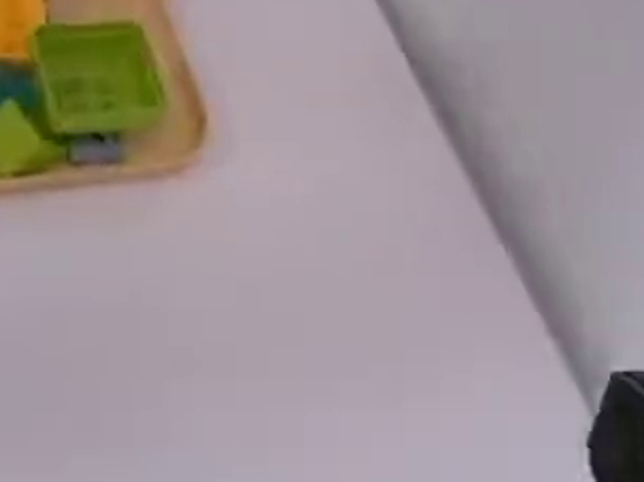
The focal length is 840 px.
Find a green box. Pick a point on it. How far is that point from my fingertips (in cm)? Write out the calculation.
Where the fingertips would meet: pixel (210, 423), depth ≈ 9.5 cm
Green box: pixel (96, 66), depth ≈ 46.7 cm
Forward = object depth - fingertip depth = 46.7 - 9.5 = 37.2 cm
Right of the fingertips ≈ -6.1 cm
Down from the fingertips ≈ -6.4 cm
Distance = √(forward² + right² + down²) = √(37.2² + (-6.1)² + (-6.4)²) = 38.2 cm
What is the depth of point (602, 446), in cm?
9.4
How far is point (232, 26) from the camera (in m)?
0.565
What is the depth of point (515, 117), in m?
0.529
